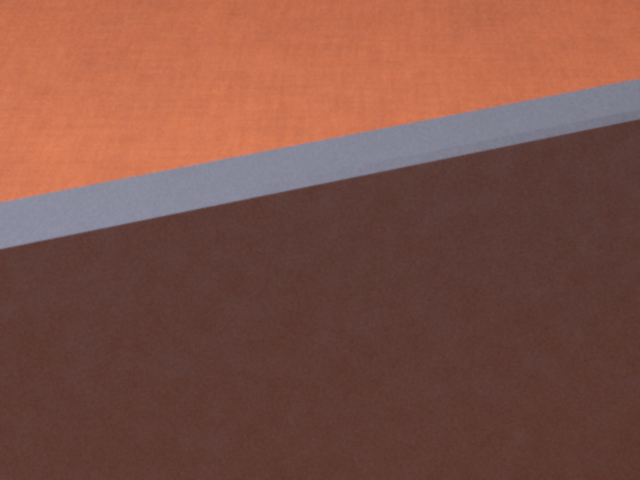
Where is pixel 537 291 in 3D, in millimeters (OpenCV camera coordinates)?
(35, 8, 237)

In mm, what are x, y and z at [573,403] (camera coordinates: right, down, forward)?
(47, 30, 269)

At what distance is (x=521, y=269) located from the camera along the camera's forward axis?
23.0 centimetres

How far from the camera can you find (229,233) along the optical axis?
0.198m

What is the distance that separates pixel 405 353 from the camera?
0.236 m

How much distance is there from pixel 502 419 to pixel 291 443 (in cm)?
4.3

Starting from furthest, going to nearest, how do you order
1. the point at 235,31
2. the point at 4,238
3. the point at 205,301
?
the point at 235,31, the point at 205,301, the point at 4,238

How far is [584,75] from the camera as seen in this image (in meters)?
0.739

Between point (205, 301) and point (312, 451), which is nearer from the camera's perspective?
point (205, 301)

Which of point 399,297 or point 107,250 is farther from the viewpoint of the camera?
point 399,297

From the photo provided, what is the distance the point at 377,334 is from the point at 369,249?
22 mm

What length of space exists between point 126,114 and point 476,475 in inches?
18.27

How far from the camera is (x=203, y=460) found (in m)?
0.237

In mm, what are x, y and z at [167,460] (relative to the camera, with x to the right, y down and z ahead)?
(-24, 35, 233)

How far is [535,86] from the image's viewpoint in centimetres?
72.8

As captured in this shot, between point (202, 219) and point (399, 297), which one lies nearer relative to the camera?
point (202, 219)

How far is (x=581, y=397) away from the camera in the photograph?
26.9 centimetres

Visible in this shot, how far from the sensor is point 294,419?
0.238m

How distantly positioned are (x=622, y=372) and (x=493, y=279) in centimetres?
5.0

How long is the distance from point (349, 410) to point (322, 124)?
461 millimetres

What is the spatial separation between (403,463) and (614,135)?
7.9cm

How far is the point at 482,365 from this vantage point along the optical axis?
0.811 ft

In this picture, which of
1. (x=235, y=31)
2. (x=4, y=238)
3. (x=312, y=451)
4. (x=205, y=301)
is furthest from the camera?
(x=235, y=31)
